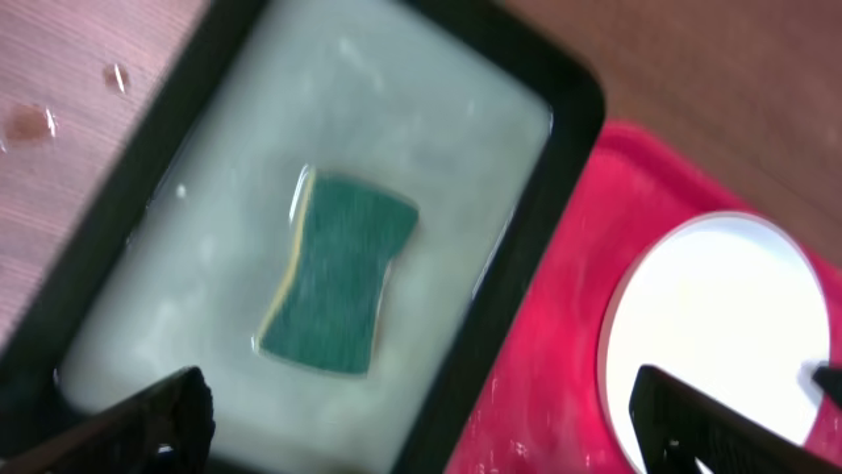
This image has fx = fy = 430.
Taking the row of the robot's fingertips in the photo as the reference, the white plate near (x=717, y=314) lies above it.
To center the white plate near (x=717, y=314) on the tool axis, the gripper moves 207 millimeters to the right and 106 millimeters down.
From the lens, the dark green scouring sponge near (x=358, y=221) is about 203 millimeters away.
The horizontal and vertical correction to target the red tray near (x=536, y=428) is 71 millimeters to the right and 148 millimeters down.
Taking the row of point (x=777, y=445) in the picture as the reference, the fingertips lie above it.
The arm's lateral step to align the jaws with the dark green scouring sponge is 30 millimeters to the left.
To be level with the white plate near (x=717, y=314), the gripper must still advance 172 millimeters.
